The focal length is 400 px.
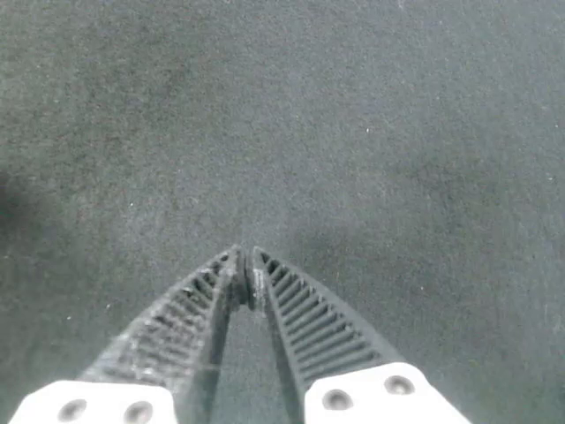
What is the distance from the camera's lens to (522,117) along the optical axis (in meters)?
0.22

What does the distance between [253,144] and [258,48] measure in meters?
0.06

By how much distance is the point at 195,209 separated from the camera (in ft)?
0.58

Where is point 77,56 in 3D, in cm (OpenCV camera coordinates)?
(-9.6, -7.2, 19.3)

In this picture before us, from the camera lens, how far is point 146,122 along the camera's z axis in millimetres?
187

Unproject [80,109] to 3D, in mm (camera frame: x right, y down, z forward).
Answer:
(-90, -44, 185)

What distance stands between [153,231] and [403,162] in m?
0.12

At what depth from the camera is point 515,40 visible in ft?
0.76

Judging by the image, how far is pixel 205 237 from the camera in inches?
6.88

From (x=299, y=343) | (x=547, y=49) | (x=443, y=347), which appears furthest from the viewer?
(x=547, y=49)

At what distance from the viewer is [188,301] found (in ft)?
0.33

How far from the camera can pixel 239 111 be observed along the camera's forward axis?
0.640 ft

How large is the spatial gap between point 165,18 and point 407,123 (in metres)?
0.13

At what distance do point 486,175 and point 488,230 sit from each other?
2.9 cm

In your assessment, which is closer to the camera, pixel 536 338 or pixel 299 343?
pixel 299 343

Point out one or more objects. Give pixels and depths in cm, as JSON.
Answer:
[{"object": "black cloth", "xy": [397, 106], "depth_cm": 20.8}]

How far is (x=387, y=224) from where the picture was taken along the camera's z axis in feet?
0.62

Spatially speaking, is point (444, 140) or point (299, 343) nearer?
point (299, 343)
